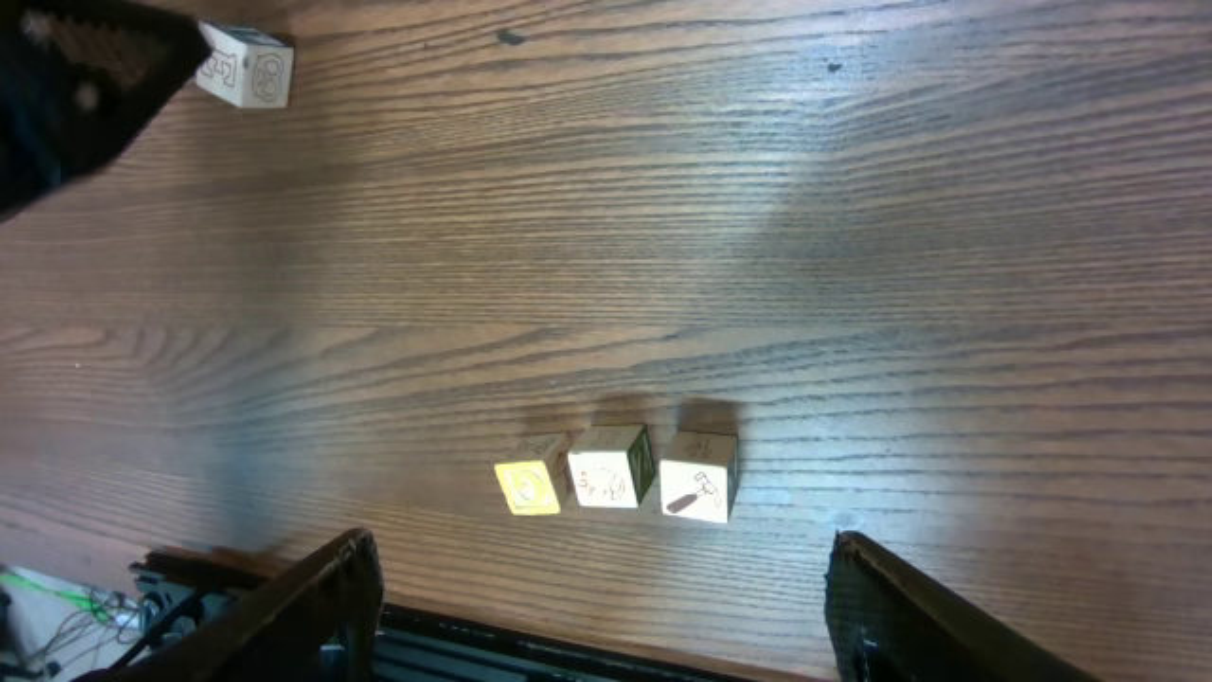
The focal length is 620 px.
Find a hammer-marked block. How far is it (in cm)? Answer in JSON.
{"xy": [701, 470], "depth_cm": 26.9}
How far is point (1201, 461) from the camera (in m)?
0.224
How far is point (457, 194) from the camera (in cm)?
30.1
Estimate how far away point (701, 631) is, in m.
0.338
